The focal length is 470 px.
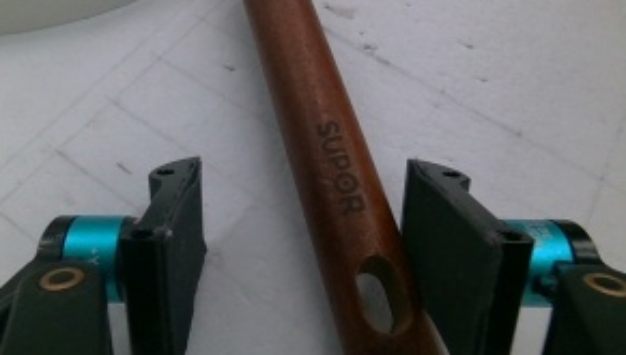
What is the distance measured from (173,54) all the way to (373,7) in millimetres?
67

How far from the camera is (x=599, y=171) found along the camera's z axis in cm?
13.7

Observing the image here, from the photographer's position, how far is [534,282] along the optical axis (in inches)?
2.94

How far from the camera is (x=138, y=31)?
0.13 metres

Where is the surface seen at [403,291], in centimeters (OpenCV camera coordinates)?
(1.6, 2.0, 8.5)

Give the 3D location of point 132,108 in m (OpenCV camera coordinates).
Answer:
(-0.048, -0.019, 0.120)

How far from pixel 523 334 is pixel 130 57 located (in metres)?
0.12

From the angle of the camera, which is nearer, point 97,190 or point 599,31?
point 97,190

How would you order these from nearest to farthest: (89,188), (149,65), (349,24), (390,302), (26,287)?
(26,287) → (390,302) → (89,188) → (149,65) → (349,24)

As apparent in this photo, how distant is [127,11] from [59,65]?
2.7 centimetres

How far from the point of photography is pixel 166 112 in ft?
0.40

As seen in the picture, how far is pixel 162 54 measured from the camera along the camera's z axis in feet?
0.43

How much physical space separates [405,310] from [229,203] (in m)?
0.05

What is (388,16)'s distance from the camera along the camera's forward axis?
15.3cm

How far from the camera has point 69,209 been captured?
10.4 cm

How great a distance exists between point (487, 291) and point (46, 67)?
4.75 inches

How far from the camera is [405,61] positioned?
0.475 feet

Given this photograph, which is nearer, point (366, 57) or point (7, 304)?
point (7, 304)

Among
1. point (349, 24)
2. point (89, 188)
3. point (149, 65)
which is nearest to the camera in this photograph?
point (89, 188)

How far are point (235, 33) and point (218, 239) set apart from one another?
0.07 metres

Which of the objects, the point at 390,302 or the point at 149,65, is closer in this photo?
the point at 390,302

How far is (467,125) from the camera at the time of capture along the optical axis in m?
0.14

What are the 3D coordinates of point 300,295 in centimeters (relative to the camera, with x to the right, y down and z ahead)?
(-0.3, 2.6, 10.5)
